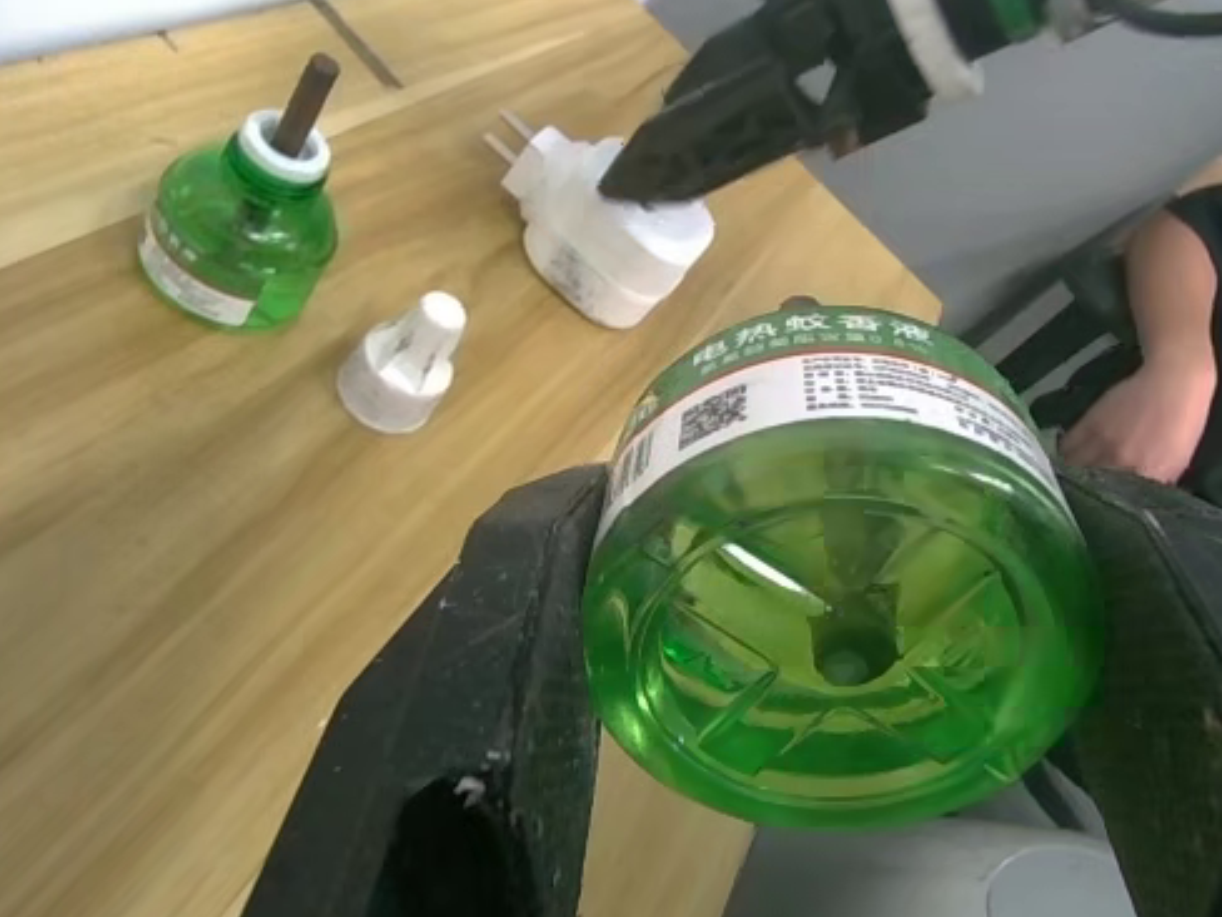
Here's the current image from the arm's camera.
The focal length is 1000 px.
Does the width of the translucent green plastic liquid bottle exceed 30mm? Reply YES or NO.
YES

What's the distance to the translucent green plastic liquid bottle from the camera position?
Looking through the camera, the translucent green plastic liquid bottle is about 79mm away.

